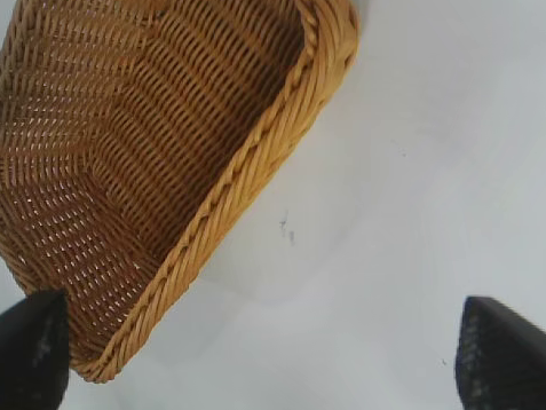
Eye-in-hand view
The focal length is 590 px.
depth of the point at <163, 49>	14.3 inches
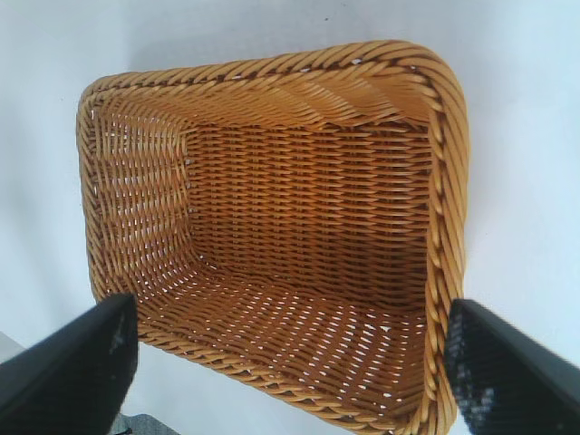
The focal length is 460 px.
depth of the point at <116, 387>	4.2 inches
